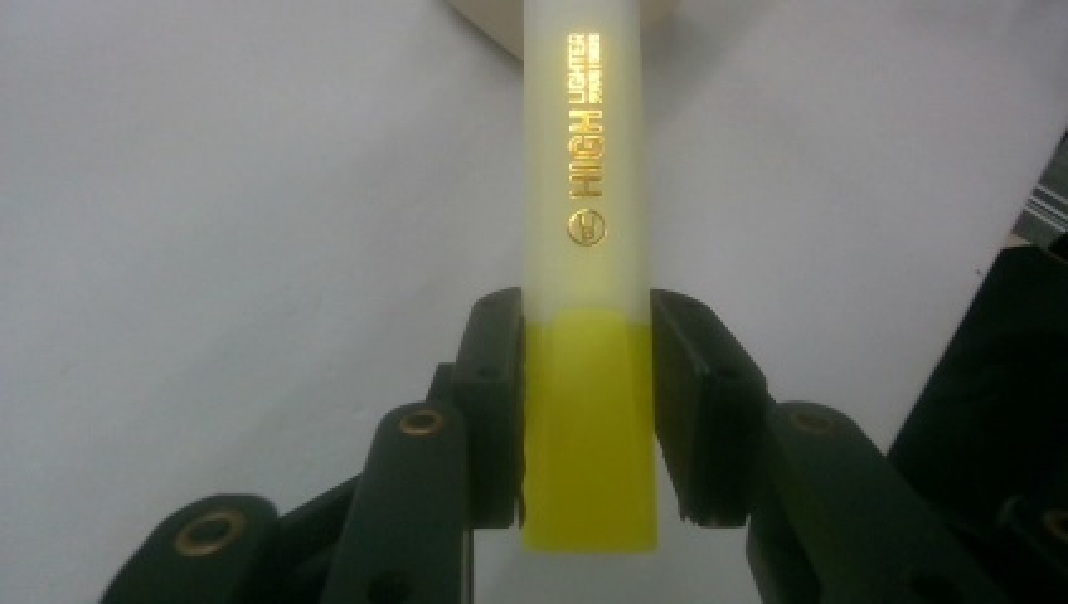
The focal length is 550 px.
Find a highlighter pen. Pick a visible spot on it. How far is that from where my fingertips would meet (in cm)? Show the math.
Where the fingertips would meet: at (581, 338), depth ≈ 11.4 cm
Highlighter pen: at (588, 484), depth ≈ 8.1 cm
Ahead = object depth − fingertip depth = 8.1 − 11.4 = -3.3 cm
Right of the fingertips ≈ -0.2 cm
Down from the fingertips ≈ 2.0 cm
Distance = √(ahead² + right² + down²) = √((-3.3)² + (-0.2)² + 2.0²) = 3.9 cm
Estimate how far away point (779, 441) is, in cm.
6.6
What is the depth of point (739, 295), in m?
0.174
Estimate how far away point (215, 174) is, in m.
0.174
